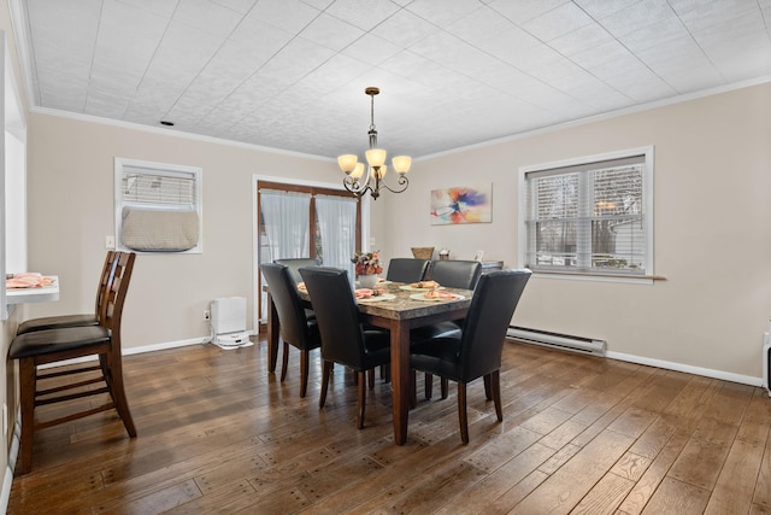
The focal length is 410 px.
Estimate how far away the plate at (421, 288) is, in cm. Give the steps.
Edge pixels: (398, 287), (444, 289)
True span: about 35.9 cm
Span in the image = sqrt((444 - 398)^2 + (289 - 287)^2) = 46 px
Distance from the camera = focal length * true span / span in the image = 410 * 35.9 / 46 = 320.0 cm
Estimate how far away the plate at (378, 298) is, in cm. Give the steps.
Edge pixels: (356, 299), (396, 296)
True span: about 25.8 cm
Span in the image = sqrt((396 - 356)^2 + (299 - 296)^2) = 40 px
Distance from the camera = focal length * true span / span in the image = 410 * 25.8 / 40 = 264.4 cm
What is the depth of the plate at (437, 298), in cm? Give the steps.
Edge pixels: (409, 297), (463, 298)
True span: about 35.1 cm
Span in the image = sqrt((463 - 409)^2 + (298 - 297)^2) = 54 px
Distance from the camera = focal length * true span / span in the image = 410 * 35.1 / 54 = 266.5 cm
